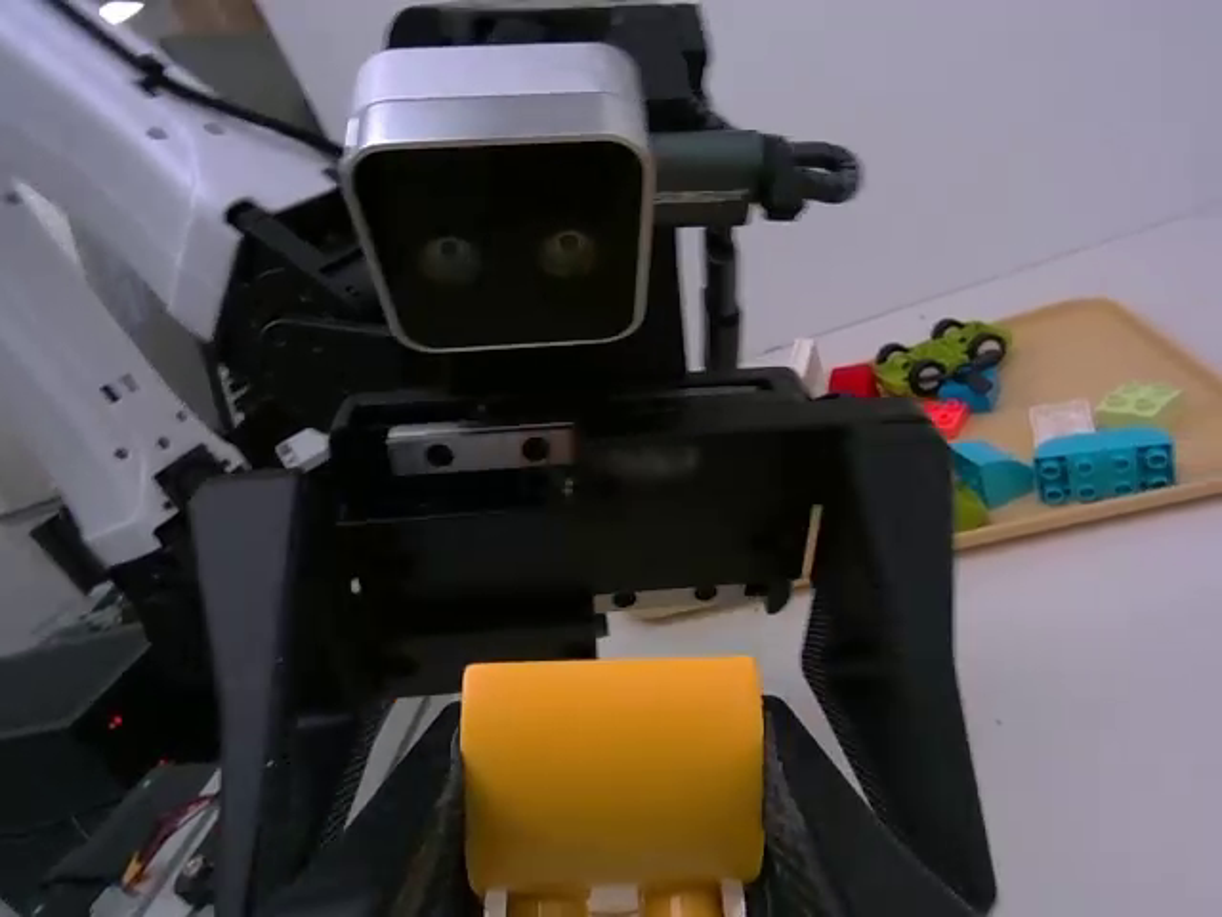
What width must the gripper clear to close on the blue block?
0.036 m

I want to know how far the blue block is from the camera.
Roughly 0.388 m.

